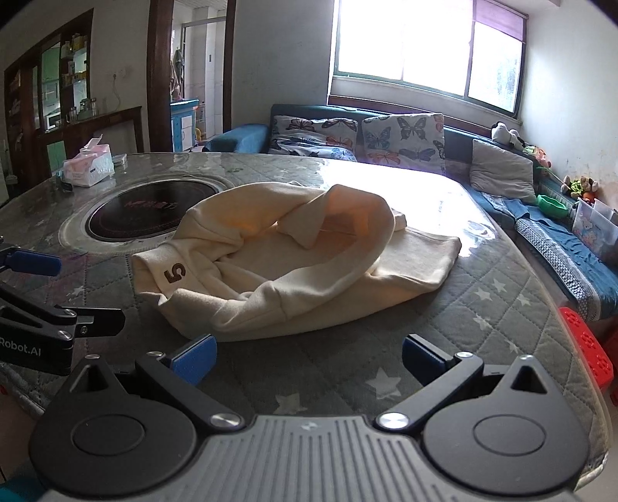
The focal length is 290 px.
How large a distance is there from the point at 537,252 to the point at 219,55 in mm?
4758

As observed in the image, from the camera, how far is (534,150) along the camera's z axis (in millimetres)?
1779

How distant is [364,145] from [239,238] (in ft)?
6.09

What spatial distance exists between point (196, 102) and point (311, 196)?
3.79 meters

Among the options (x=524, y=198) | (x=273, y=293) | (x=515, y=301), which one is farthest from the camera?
(x=524, y=198)

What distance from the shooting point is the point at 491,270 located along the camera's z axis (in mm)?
310

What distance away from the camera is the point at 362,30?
205.9 centimetres

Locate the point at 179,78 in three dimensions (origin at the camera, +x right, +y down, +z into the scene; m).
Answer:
(-1.854, -2.701, 3.112)

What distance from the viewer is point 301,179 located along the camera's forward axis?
20.47 inches

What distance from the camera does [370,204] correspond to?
258 mm

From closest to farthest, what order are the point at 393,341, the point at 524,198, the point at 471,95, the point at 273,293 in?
the point at 273,293
the point at 393,341
the point at 524,198
the point at 471,95

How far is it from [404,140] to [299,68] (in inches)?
38.00

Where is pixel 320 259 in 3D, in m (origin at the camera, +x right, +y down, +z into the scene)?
(0.011, -0.008, 0.289)

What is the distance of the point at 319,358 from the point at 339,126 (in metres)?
1.96

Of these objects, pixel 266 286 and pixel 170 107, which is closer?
pixel 266 286

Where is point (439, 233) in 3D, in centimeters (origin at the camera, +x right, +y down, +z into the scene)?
(18.6, -4.9, 38.0)

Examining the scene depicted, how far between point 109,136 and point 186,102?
1.16 meters

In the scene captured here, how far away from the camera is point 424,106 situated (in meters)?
2.30

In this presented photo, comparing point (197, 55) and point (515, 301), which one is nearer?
point (515, 301)

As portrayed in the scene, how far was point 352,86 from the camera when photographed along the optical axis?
2.31 metres

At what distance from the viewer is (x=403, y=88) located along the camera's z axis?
2248mm

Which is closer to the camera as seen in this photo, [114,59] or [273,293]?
[273,293]

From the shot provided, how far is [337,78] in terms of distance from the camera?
2296 mm
